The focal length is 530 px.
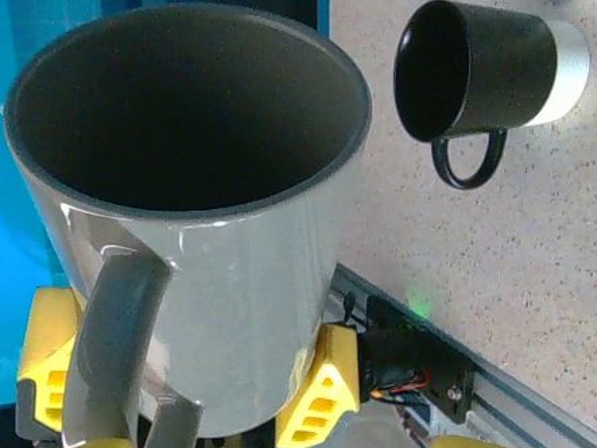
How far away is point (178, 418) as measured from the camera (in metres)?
0.142

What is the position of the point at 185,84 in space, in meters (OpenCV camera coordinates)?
(-0.033, -0.040, 0.154)

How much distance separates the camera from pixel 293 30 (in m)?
0.140

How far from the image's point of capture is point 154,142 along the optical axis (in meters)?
0.161

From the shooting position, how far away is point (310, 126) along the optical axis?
151 mm

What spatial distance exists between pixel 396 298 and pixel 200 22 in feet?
1.704

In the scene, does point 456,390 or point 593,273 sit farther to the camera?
point 456,390

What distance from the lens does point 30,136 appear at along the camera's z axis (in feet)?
0.377

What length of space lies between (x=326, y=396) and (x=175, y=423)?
2.87 inches

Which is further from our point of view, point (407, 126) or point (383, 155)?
point (383, 155)

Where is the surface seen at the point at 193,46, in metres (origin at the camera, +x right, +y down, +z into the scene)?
(-0.029, -0.049, 0.148)

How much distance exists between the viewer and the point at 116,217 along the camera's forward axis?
9.6 centimetres

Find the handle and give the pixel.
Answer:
[107,355]

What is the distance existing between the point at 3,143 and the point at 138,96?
62.7 cm

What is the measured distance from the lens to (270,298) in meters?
0.120

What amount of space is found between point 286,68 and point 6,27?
0.650 meters

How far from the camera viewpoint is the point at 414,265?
0.582 metres

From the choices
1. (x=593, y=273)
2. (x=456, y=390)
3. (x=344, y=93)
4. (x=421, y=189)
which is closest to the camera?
(x=344, y=93)
